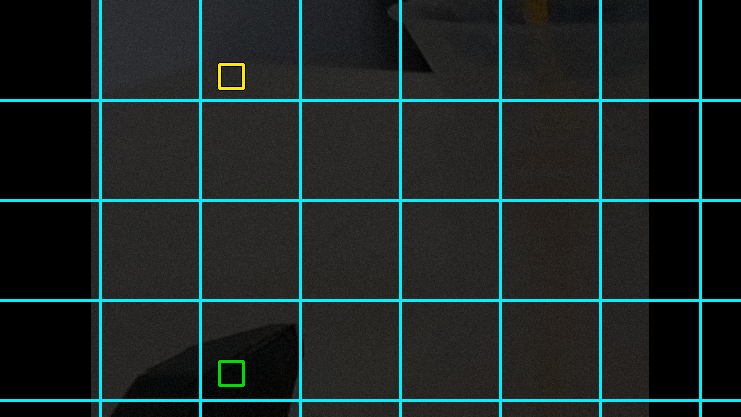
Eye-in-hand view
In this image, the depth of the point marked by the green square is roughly 80 mm.
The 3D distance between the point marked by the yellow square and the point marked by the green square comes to 839 mm.
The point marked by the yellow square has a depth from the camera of 896 mm.
